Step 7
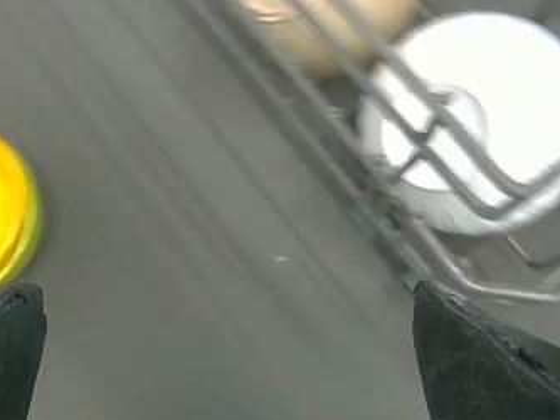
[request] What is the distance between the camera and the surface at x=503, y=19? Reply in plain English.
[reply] I'd say 13.2 inches.
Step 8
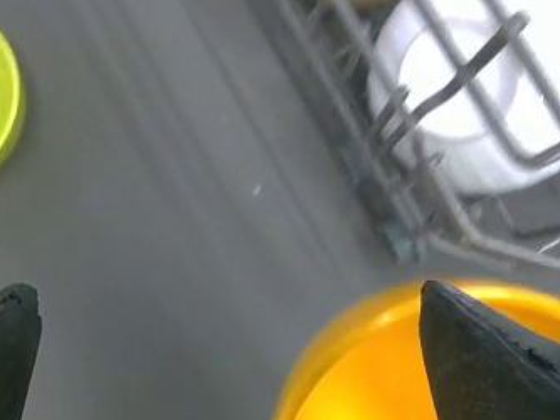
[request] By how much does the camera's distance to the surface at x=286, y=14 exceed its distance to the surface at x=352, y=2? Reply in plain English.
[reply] It's 2.7 inches deeper.
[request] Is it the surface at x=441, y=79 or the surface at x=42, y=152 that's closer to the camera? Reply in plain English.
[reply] Closer: the surface at x=441, y=79
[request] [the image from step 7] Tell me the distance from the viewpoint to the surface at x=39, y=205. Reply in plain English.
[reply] 16.6 inches from the camera.
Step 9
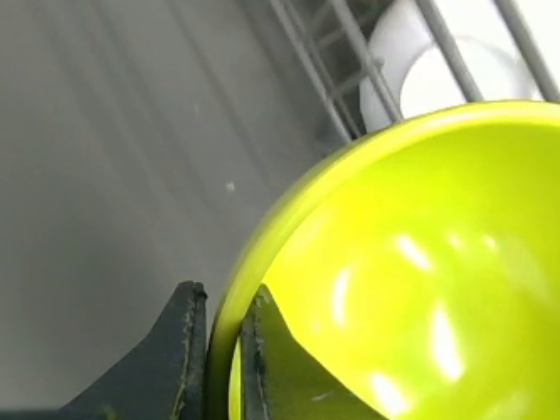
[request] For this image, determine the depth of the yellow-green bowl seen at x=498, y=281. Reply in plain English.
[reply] Depth: 7.1 inches.
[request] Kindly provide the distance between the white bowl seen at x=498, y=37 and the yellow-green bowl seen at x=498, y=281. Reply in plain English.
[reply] That's roughly 5.1 inches.
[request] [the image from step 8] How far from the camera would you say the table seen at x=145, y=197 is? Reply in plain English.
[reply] 16.1 inches, roughly.
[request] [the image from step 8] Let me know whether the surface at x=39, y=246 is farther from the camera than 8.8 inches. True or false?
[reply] true
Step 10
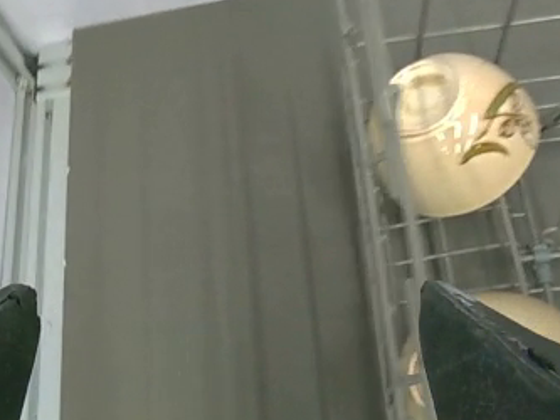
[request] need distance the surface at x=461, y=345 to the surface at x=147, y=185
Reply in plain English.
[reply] Approximately 18.9 inches.
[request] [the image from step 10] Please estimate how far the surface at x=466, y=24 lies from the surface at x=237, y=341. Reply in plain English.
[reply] Best guess: 13.9 inches.
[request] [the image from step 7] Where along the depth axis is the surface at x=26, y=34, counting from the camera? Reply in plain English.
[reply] It's about 19.3 inches away.
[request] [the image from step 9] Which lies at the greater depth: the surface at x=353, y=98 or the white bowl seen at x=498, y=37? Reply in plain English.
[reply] Looks like the surface at x=353, y=98.
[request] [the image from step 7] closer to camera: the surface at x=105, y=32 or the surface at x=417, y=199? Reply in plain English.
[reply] That's the surface at x=417, y=199.
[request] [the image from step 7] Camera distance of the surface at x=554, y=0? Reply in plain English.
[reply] It's 17.8 inches away.
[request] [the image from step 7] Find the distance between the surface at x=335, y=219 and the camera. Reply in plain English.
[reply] 17.2 inches, roughly.
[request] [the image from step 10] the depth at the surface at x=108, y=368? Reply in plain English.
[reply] 20.1 inches.
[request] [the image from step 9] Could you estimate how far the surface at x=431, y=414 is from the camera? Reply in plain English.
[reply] 7.1 inches.
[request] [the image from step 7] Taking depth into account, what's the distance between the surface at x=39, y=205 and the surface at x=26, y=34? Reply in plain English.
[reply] Close to 6.0 inches.
